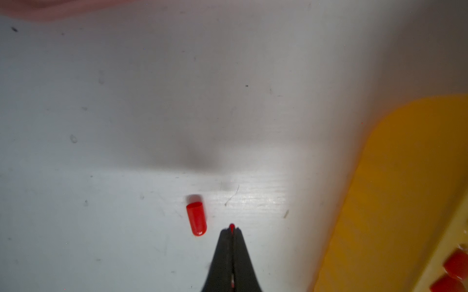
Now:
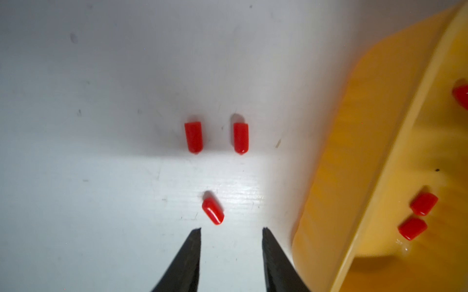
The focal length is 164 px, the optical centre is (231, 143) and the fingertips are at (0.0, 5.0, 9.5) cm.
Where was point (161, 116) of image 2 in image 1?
[163, 199]
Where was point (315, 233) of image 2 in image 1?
out of view
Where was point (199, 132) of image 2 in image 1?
[201, 213]
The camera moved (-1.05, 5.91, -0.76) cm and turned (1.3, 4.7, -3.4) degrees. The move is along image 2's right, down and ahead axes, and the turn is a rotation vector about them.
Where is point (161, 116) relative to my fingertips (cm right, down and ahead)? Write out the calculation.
Match in image 1: (163, 199)
Lens distortion: small
Without the rotation = (163, 199) rotated by (-1.3, -4.7, 3.4) degrees = (142, 201)
Parallax in y = 201 − 116 = 85 px
Pixels from centre = 201 − 143 = 58 px
Depth = (focal length × move down − pixels from centre × move ahead) / parallax = (164 × 5.91 − 58 × (-0.76)) / 85 = (969.24 − (-44.08)) / 85 = 1013.32 / 85 = 11.9 cm
Right of the camera ≈ -5.1 cm
Down from the camera ≈ -1.8 cm
Offset = (right, down, depth) − fingertips = (-5.1, -1.8, 11.9) − (0.0, 5.0, 9.5) = (-5.1, -6.8, 2.4) cm
Is that point where the fingertips would close? no
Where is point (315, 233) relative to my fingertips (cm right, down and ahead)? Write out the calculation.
Match in image 1: out of view, so can't triangulate
Depth ≈ 12.9 cm
Right of the camera ≈ 6.6 cm
Down from the camera ≈ 6.7 cm
Offset = (right, down, depth) − fingertips = (6.6, 6.7, 12.9) − (0.0, 5.0, 9.5) = (6.6, 1.7, 3.4) cm
Is that point where the fingertips would close? no
